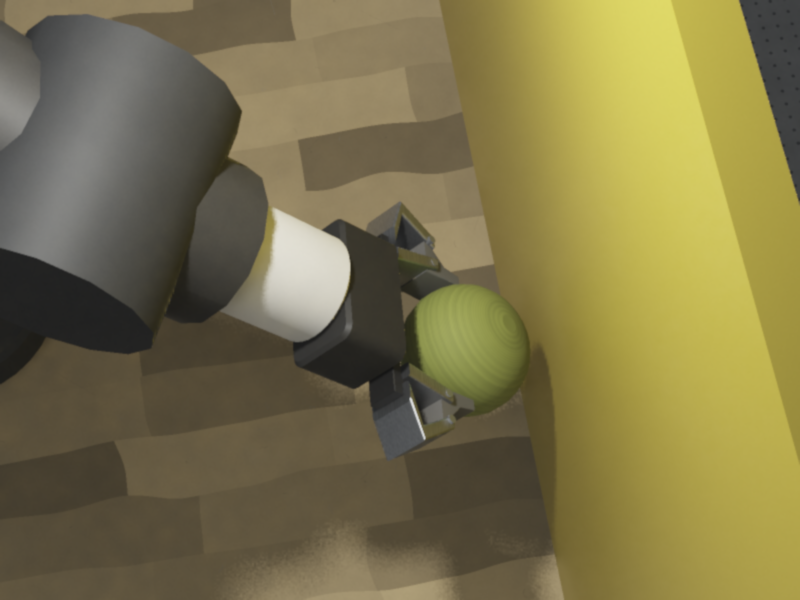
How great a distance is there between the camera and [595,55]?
59.1 centimetres

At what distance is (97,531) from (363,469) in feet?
0.56

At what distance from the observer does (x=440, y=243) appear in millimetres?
1047

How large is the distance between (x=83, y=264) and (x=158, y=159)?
5.8 centimetres

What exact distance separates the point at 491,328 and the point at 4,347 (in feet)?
1.16

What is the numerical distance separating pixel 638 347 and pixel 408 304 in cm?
44.0

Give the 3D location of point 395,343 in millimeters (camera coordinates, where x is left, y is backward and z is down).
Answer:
(2, -760, 21)

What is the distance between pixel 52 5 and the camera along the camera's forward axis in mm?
1125

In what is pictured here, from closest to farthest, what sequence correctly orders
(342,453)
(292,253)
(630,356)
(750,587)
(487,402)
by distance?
(750,587) < (630,356) < (292,253) < (487,402) < (342,453)

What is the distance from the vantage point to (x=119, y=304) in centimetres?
64.0

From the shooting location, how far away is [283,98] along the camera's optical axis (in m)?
1.09

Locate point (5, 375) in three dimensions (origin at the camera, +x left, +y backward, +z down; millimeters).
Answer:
(255, -1003, 49)

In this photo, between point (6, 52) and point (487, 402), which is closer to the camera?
point (6, 52)

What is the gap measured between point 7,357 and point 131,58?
0.38m

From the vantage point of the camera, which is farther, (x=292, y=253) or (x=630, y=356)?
(x=292, y=253)

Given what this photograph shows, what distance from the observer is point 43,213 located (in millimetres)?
627

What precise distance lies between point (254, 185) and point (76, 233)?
4.21 inches

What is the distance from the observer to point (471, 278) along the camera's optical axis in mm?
1037

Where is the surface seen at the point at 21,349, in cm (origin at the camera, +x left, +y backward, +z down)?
(24.3, -99.4, 3.2)

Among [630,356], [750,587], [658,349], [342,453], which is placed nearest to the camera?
[750,587]

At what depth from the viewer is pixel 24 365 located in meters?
1.01

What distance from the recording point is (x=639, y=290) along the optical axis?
1.901ft

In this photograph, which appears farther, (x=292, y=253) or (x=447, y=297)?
(x=447, y=297)
